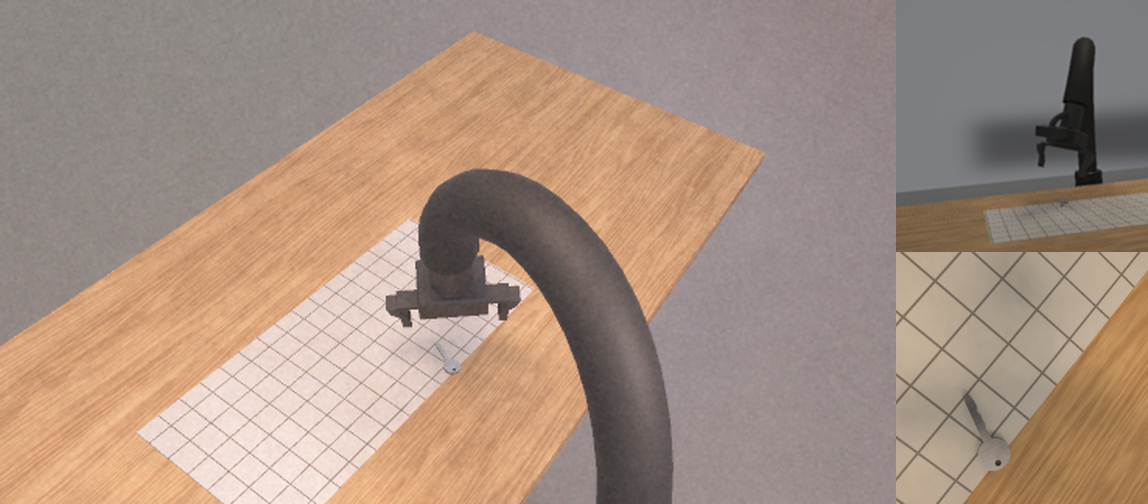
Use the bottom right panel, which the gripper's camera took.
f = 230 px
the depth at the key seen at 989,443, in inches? Looks like 5.8 in.
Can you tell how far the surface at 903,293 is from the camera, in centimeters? It's roughly 13.9 cm from the lens.
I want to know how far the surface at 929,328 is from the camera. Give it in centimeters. Roughly 14.3 cm.
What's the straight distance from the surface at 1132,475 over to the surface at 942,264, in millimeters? Approximately 196 mm.
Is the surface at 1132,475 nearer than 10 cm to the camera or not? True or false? false
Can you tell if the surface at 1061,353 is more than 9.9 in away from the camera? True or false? false
